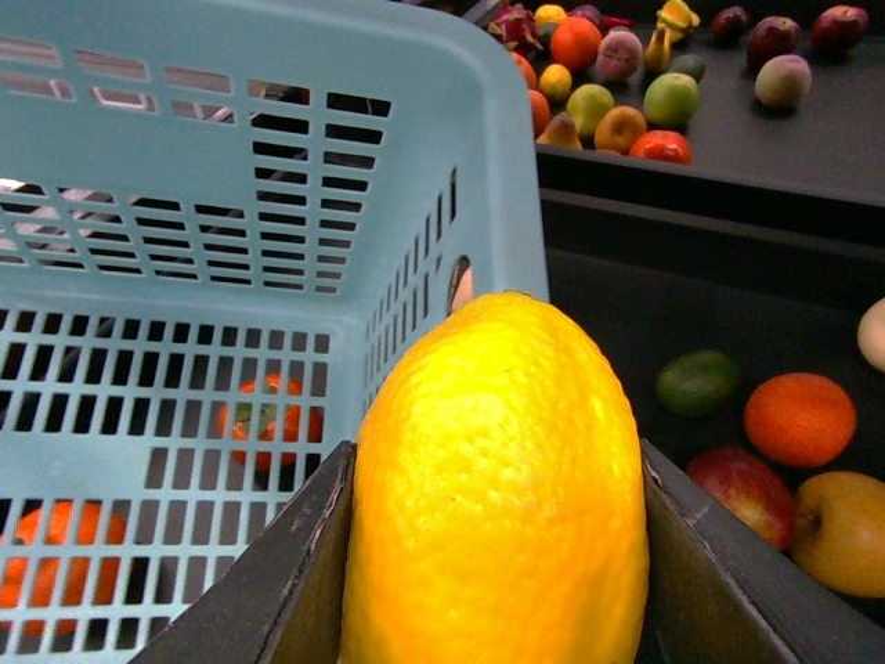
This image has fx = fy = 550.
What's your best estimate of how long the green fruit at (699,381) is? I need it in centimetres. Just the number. 7.6
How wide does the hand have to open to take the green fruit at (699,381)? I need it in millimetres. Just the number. 54
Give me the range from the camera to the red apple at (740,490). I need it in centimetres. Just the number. 39.1
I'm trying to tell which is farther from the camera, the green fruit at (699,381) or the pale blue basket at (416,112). green fruit
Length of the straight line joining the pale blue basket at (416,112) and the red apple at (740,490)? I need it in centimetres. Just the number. 34.7
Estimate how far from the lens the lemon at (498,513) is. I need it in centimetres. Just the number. 7.3
